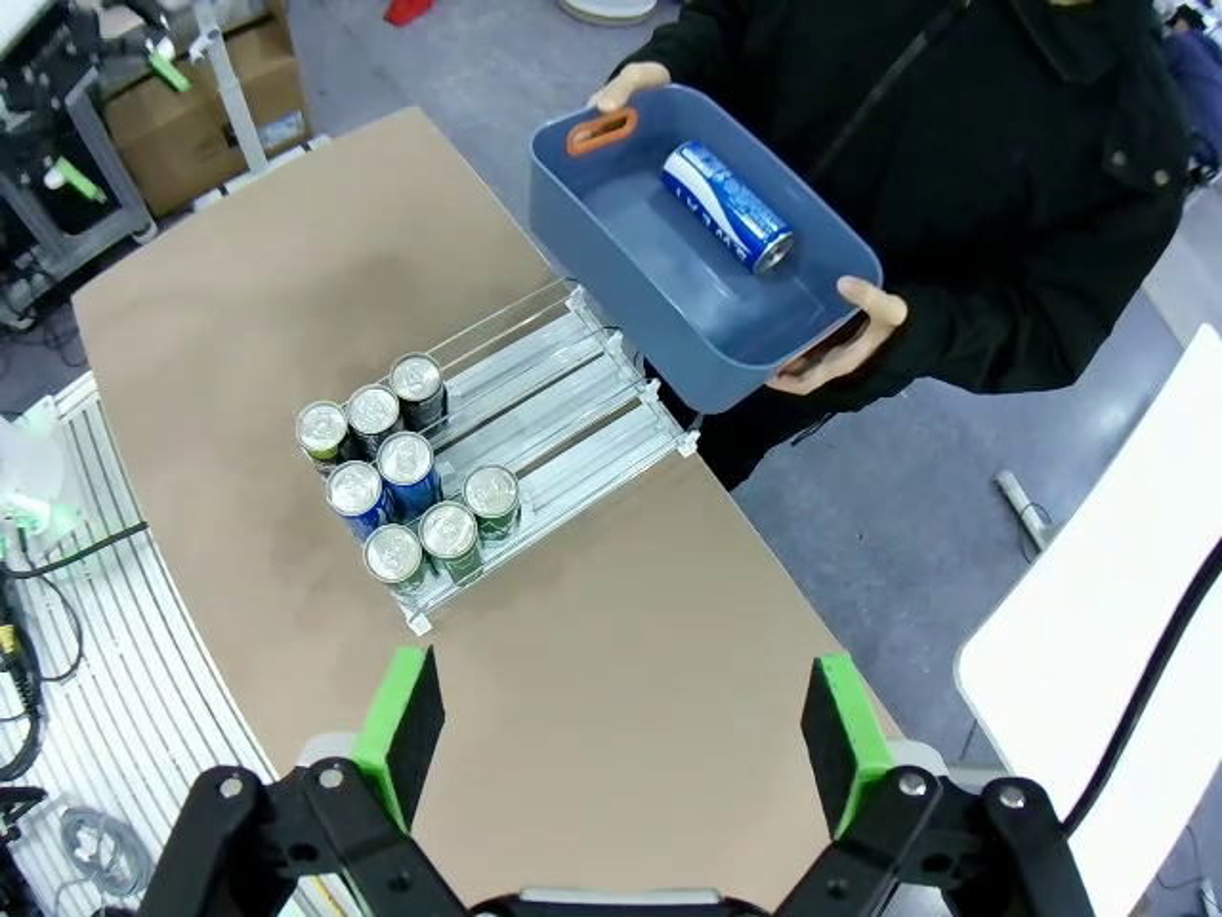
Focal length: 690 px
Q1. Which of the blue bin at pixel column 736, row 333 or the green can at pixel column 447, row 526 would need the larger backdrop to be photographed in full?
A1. the blue bin

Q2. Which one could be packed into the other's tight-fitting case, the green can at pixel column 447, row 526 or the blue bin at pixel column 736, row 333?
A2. the green can

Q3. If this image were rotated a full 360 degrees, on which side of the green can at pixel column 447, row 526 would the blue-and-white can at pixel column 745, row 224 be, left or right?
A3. right

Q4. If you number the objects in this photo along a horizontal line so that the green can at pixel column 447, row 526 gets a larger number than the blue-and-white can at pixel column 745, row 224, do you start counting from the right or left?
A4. right

